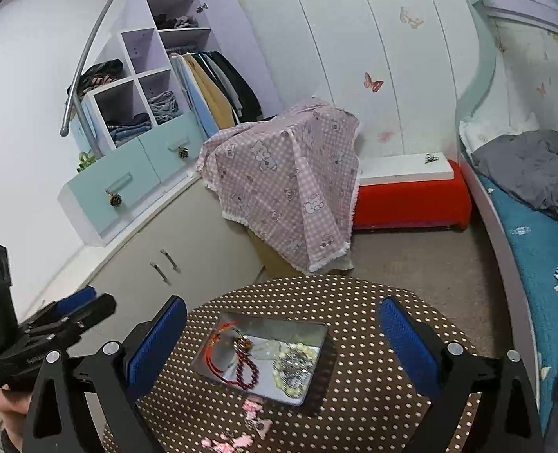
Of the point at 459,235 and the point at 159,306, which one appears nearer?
the point at 159,306

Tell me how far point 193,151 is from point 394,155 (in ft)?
3.927

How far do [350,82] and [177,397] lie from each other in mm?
1568

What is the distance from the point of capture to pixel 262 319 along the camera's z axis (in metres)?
0.268

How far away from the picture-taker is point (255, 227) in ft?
3.872

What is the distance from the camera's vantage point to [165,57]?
91.7cm

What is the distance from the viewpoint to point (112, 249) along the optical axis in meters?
0.685

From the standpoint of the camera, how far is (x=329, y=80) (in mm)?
1253

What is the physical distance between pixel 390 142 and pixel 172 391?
1.576 m

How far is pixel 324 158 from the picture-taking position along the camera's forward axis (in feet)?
3.435

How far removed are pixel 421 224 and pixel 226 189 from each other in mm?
1077

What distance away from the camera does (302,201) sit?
914 mm

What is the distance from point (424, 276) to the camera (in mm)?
1039

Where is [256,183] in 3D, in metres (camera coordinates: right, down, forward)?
(-0.098, -0.185, 1.030)

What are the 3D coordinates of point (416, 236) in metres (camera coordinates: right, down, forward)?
(0.813, 0.055, 1.275)

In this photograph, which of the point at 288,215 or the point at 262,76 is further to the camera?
the point at 262,76

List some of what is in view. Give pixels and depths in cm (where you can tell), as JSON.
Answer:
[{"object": "pink trinkets", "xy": [242, 441]}, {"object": "tin", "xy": [268, 372], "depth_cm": 26.6}, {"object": "worktop", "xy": [361, 437]}]

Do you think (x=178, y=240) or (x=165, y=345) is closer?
(x=165, y=345)
